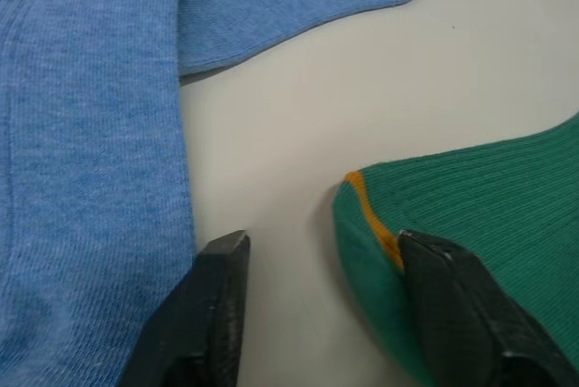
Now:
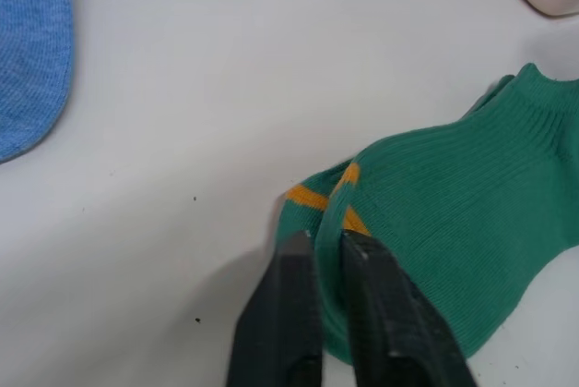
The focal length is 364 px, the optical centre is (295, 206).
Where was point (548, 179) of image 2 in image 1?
out of view
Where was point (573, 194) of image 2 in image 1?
out of view
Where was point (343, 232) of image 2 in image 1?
on the gripper
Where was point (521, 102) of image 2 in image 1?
out of view
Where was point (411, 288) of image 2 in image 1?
on the gripper
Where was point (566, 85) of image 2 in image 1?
out of view
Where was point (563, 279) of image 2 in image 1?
out of view
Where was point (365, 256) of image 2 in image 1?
on the gripper
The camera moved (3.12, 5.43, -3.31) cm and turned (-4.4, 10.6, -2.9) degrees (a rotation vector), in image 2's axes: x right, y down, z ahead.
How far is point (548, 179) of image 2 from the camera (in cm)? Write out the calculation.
In image 1: out of view, so can't triangulate
Depth ≈ 17.8 cm
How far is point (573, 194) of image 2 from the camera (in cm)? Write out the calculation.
In image 1: out of view, so can't triangulate
Depth ≈ 18.2 cm
